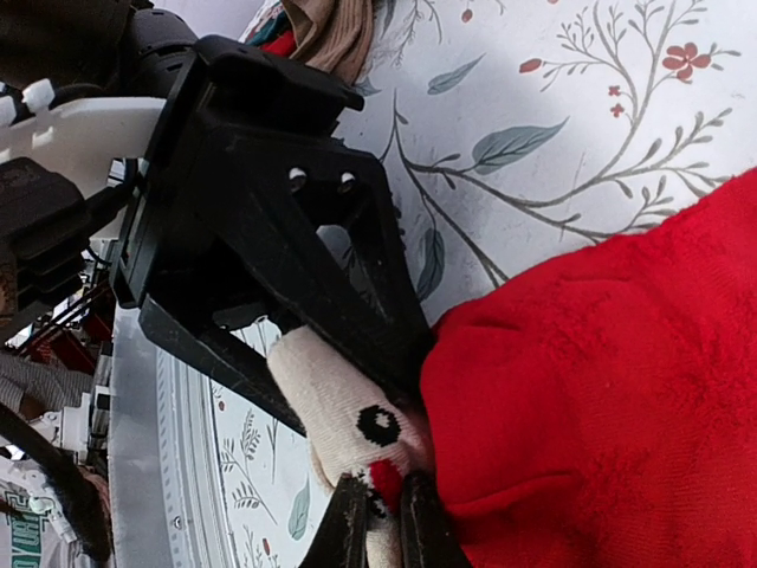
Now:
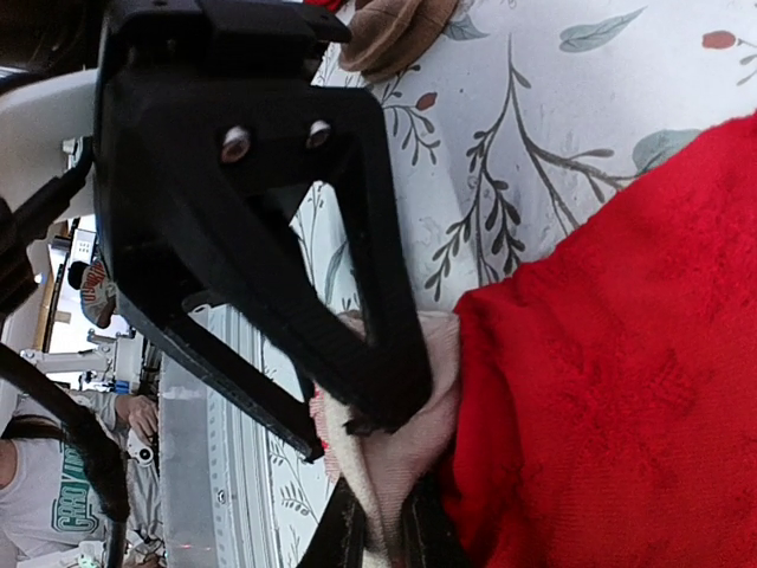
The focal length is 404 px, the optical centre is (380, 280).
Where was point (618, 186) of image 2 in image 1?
[463, 176]
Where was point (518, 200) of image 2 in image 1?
[400, 203]
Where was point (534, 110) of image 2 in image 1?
[409, 139]
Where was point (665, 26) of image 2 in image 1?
[496, 64]
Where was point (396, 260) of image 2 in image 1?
moved
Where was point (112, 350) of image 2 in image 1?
[59, 418]
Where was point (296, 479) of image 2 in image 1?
[245, 477]
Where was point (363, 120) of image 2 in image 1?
moved
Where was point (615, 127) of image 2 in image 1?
[461, 138]
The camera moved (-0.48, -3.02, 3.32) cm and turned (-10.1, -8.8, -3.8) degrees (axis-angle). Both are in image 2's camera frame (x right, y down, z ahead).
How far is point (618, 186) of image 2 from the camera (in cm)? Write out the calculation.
Same point in image 1: (463, 176)
Lens distortion: too large to triangulate
Depth ≈ 7.5 cm
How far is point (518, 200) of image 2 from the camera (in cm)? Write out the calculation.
Same point in image 1: (400, 203)
Lens distortion: too large to triangulate
Depth ≈ 9.7 cm
